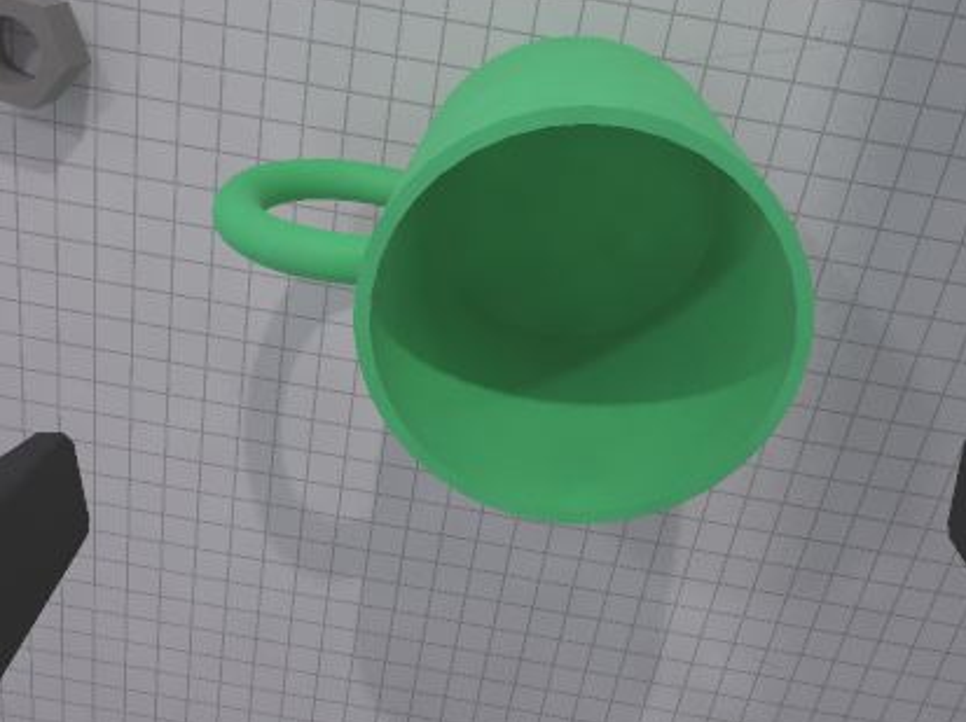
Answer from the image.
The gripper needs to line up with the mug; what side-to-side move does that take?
Right: 1.3 centimetres.
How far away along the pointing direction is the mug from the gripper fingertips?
About 14.5 centimetres.
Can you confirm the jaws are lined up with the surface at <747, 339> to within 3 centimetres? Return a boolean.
False
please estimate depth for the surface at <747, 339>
About 19.9 centimetres.
